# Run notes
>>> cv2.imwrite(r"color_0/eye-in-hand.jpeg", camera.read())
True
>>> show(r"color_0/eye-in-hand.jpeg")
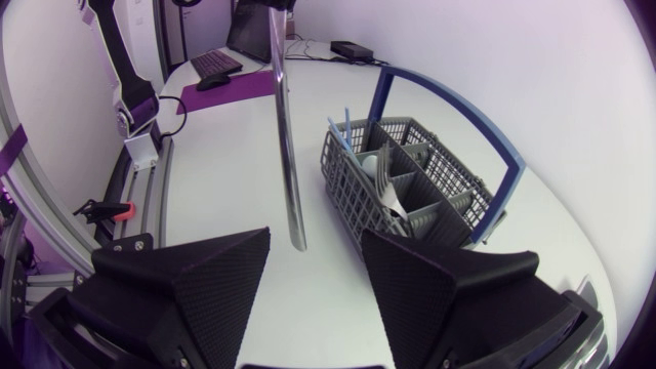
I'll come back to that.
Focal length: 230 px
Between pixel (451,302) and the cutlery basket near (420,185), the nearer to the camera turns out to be pixel (451,302).
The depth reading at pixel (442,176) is 12.0 inches.
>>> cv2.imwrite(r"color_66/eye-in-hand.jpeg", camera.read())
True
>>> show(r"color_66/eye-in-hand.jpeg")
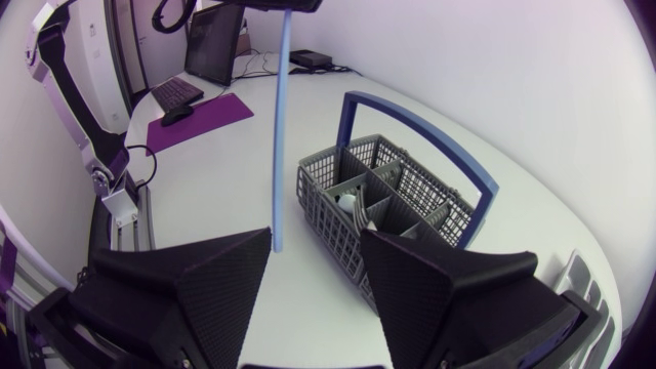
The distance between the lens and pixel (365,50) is 35.3 inches.
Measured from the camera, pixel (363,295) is 10.8 inches away.
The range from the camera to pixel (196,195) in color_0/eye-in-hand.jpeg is 14.0 inches.
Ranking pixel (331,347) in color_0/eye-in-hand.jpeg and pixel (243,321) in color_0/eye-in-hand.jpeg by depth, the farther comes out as pixel (331,347) in color_0/eye-in-hand.jpeg.
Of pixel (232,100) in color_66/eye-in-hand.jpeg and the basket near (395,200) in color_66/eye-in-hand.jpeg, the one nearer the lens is the basket near (395,200) in color_66/eye-in-hand.jpeg.
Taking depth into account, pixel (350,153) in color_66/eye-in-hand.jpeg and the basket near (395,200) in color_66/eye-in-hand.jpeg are 3.8 inches apart.
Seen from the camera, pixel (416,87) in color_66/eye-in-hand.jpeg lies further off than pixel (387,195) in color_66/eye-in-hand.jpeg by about 19.1 inches.
